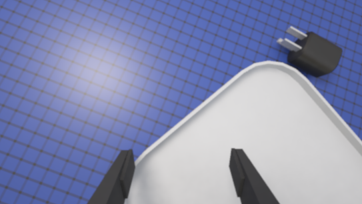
- camera depth of pixel 59,49: 16.5 centimetres
- camera depth of the charger located at 311,53: 16.3 centimetres
- camera depth of pixel 54,130: 15.6 centimetres
- camera depth of pixel 70,97: 16.1 centimetres
- camera depth of pixel 264,63: 17.1 centimetres
- camera depth of pixel 282,191: 16.7 centimetres
- distant one of pixel 361,79, pixel 199,140: Pixel 361,79
